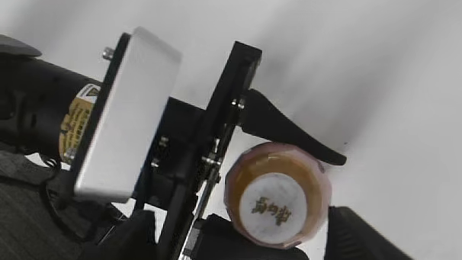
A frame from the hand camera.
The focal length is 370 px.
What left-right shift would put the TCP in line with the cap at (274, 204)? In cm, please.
Right by 1.4 centimetres.
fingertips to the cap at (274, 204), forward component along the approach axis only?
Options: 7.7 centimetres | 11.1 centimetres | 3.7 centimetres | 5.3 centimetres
3.7 centimetres
